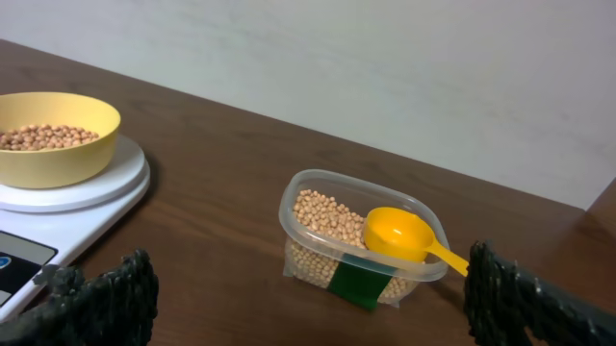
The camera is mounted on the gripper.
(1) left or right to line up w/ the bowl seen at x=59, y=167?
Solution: left
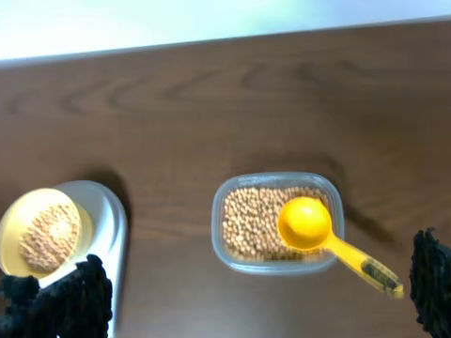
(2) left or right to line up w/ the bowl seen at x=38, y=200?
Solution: left
